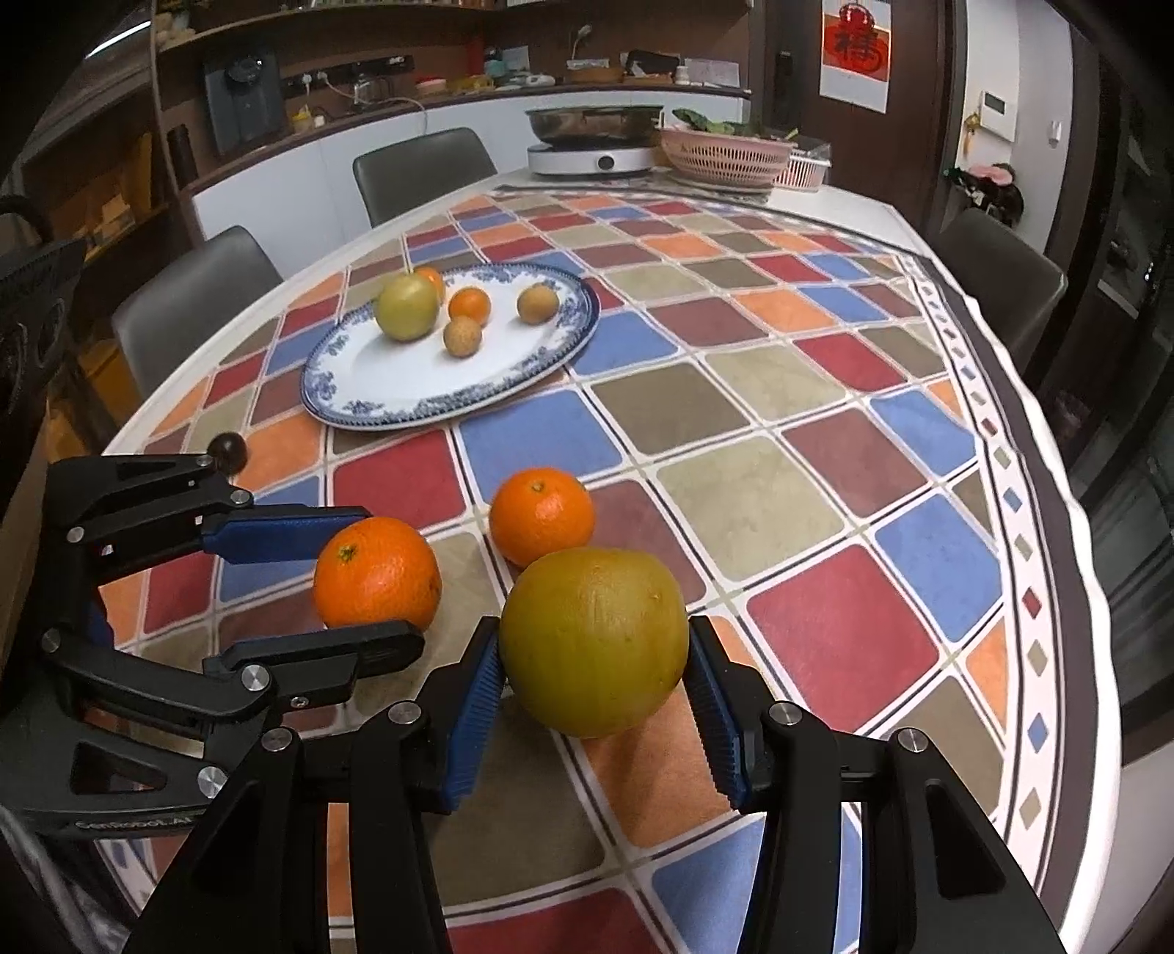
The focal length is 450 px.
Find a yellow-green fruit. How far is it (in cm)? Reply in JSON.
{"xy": [593, 637], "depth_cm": 9.5}
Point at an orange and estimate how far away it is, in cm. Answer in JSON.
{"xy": [376, 571], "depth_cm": 11.0}
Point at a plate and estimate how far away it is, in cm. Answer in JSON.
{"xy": [360, 379], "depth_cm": 26.9}
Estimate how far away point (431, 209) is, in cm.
59.9
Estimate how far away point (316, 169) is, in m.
0.764
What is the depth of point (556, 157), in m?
0.622
